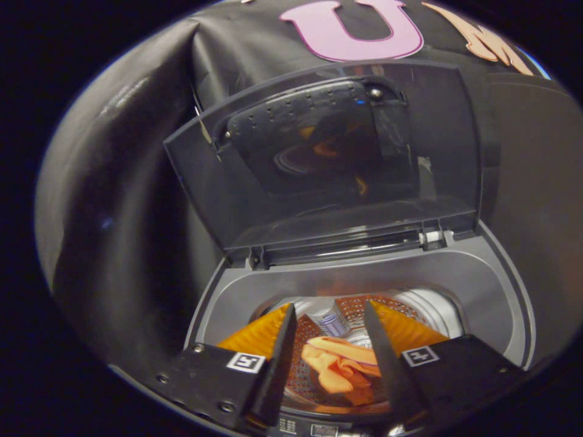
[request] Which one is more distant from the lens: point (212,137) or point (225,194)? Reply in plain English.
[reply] Given point (212,137) and point (225,194), the farther one from the lens is point (225,194).
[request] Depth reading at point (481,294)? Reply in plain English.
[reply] Point (481,294) has a depth from the camera of 0.104 m.
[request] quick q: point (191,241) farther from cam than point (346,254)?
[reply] yes
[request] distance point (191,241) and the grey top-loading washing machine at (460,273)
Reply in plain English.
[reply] The distance from point (191,241) to the grey top-loading washing machine at (460,273) is 0.442 m.
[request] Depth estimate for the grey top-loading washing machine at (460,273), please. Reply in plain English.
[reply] The camera's distance to the grey top-loading washing machine at (460,273) comes out to 0.135 m.
